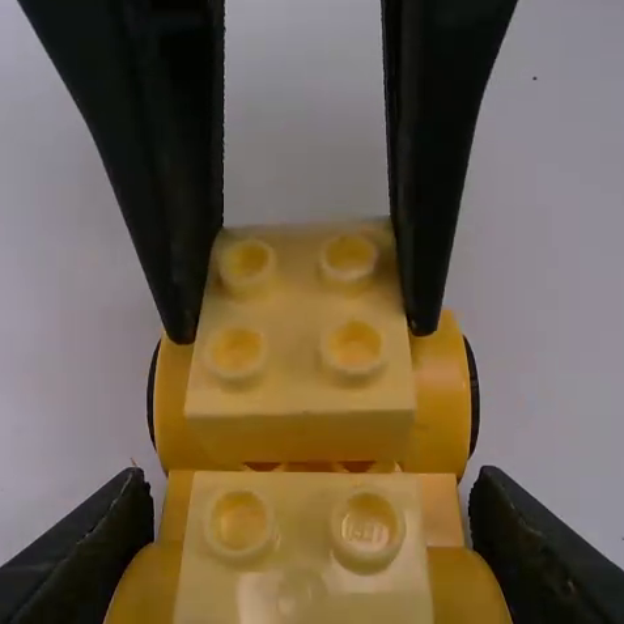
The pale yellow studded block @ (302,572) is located 0.033 metres from the end effector's fingertips.
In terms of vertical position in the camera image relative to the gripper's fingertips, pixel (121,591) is further down.
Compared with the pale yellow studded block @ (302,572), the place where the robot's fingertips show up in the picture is higher.
